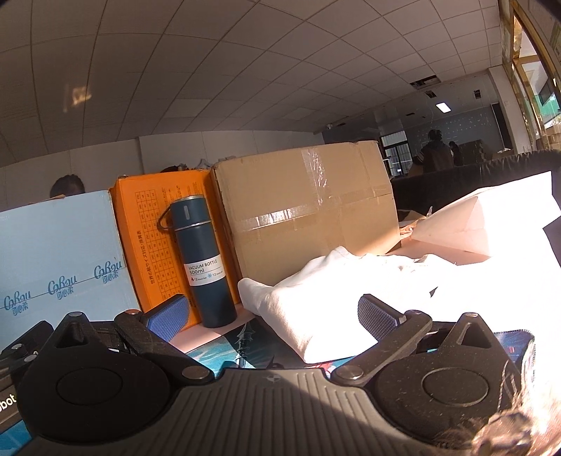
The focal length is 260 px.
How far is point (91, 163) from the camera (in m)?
3.174
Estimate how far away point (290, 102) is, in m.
3.999
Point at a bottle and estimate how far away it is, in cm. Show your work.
Location: (203, 260)
Edge pixels: (184, 267), (221, 257)
Span in the image = sqrt((221 - 184)^2 + (267 - 257)^2) = 38 px
True span ≈ 6.4 cm
Distance = focal length * true span / span in the image = 260 * 6.4 / 38 = 43.8 cm
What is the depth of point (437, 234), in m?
0.461
